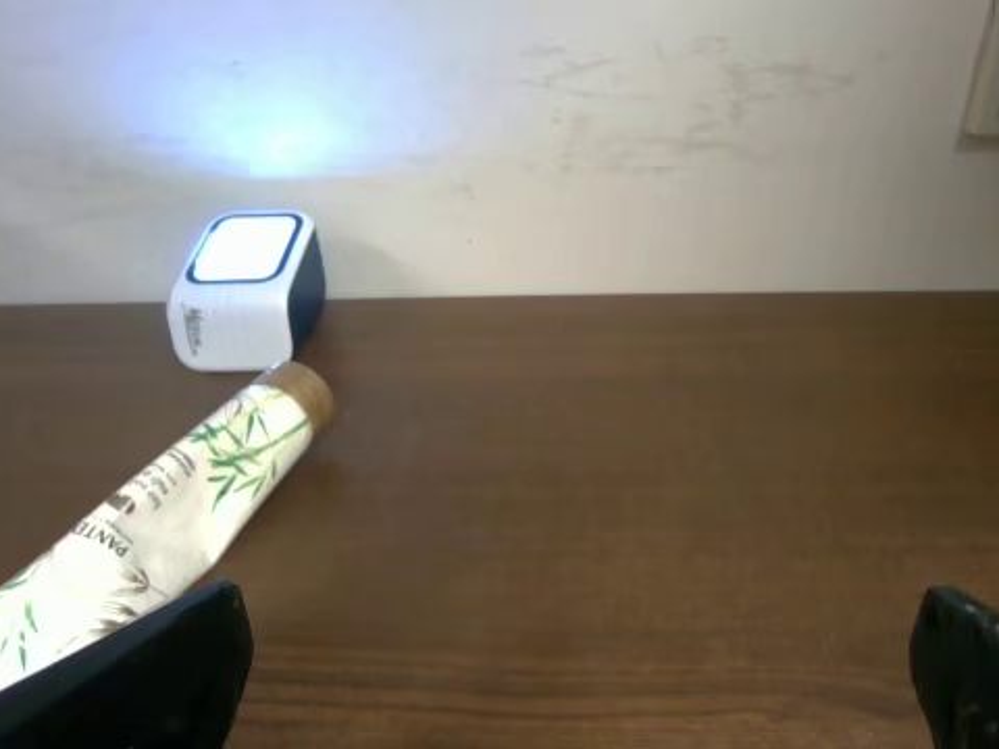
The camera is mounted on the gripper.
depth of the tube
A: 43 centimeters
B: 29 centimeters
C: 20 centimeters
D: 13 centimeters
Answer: B: 29 centimeters
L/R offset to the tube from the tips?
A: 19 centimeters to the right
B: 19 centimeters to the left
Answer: B: 19 centimeters to the left
